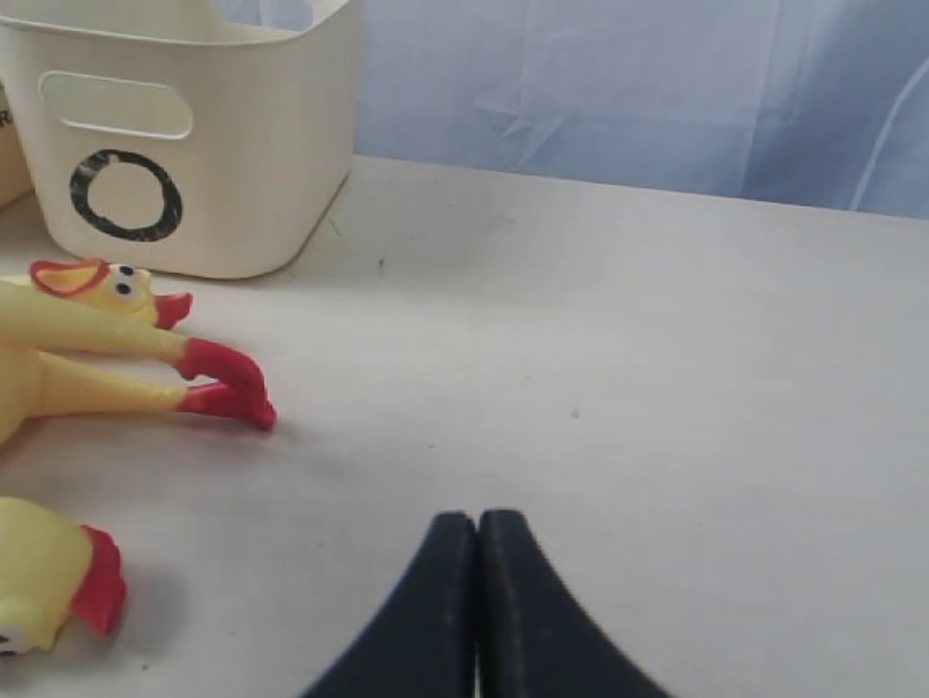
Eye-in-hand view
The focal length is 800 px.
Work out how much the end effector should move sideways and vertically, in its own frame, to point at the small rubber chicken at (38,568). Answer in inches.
5.8 in left, 3.6 in down.
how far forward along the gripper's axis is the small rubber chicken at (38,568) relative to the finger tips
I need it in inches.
5.2 in.
